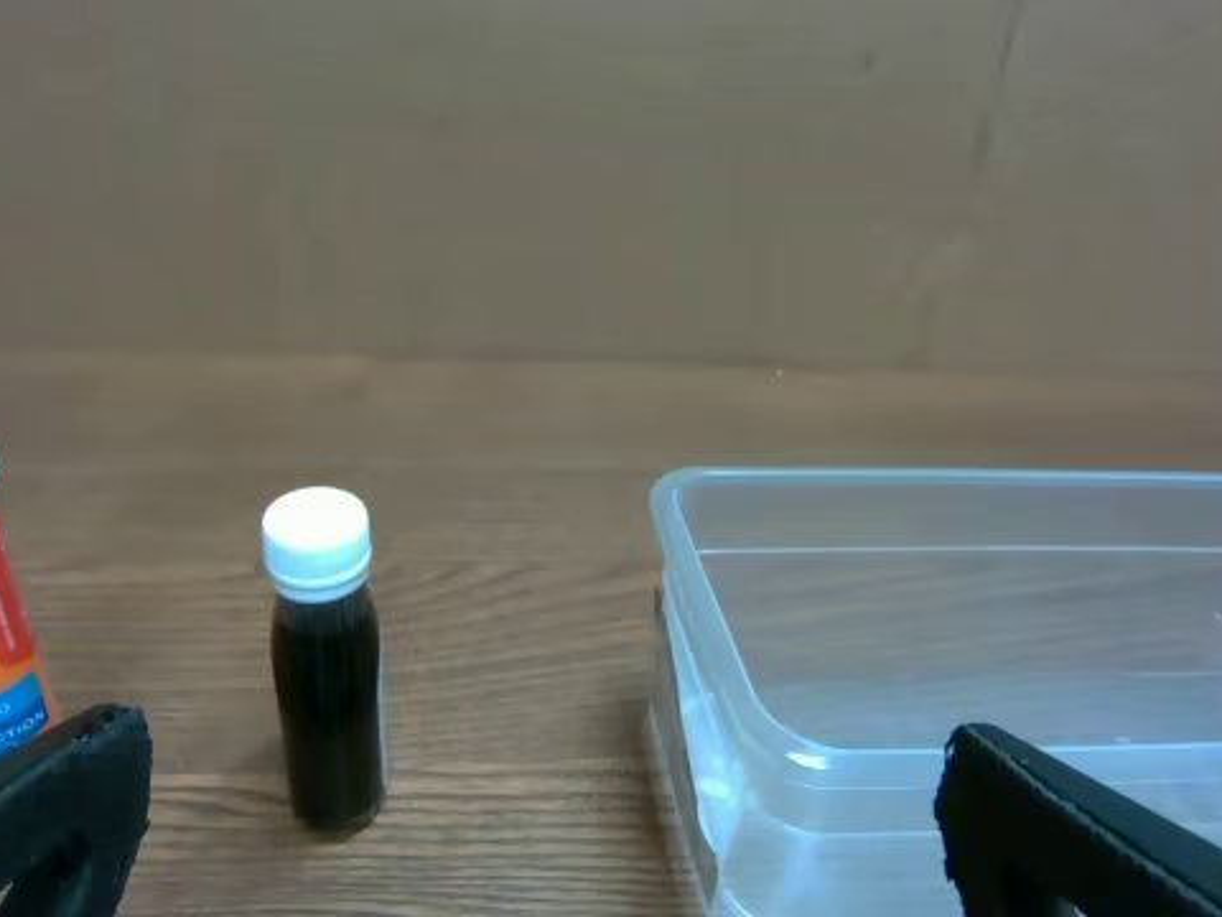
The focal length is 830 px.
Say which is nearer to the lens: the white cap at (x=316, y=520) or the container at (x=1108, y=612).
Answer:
I'd say the white cap.
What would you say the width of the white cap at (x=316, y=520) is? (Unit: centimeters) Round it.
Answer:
Approximately 3 cm.
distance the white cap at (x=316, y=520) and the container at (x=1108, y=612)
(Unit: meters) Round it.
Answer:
Straight line: 0.30 m.
